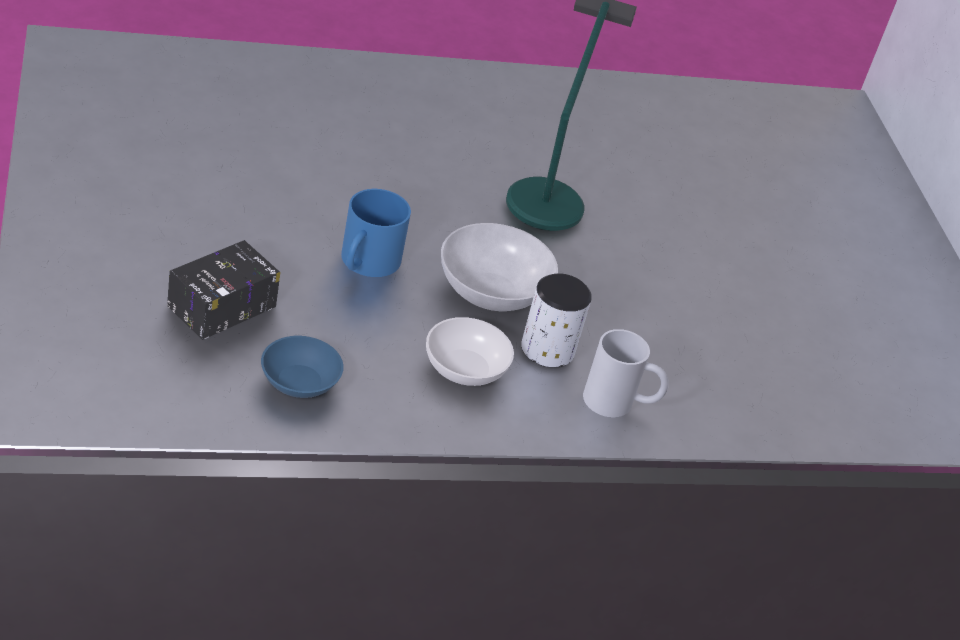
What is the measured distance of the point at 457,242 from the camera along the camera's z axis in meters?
2.201

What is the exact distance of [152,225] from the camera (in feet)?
7.113

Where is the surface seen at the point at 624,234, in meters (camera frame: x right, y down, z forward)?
(0.217, -0.128, 2.351)

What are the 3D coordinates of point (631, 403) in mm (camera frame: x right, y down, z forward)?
(198, 109, 2051)

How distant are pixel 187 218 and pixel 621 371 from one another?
656mm

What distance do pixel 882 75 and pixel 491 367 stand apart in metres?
1.078

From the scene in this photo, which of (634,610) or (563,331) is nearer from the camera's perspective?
(634,610)

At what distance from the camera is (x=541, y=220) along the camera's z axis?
231.1 cm

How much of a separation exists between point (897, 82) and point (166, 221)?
128.6 cm

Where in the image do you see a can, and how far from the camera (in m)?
(556, 320), 2.038 m

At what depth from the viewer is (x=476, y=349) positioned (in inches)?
82.24

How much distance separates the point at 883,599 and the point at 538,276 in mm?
752

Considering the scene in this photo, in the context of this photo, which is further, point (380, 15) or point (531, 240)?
point (380, 15)

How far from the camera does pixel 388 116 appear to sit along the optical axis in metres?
2.470

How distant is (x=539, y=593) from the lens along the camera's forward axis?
5.050 ft

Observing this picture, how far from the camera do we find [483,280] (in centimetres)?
220.3

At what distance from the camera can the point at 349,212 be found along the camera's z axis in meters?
2.135

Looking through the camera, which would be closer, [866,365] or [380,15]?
[866,365]
